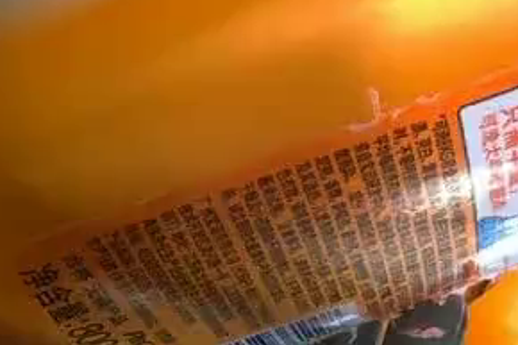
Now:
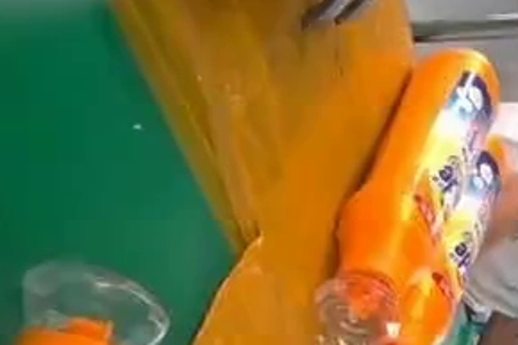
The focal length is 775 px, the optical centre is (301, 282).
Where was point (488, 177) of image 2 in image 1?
out of view
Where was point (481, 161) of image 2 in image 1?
out of view
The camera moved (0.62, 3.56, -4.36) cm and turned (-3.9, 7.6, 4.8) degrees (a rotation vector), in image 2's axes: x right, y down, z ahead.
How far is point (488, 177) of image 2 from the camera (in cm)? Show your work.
Match in image 1: out of view, so can't triangulate
Depth by eye ≈ 71.7 cm
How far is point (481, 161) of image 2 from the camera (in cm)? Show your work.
Match in image 1: out of view, so can't triangulate
Depth by eye ≈ 71.0 cm
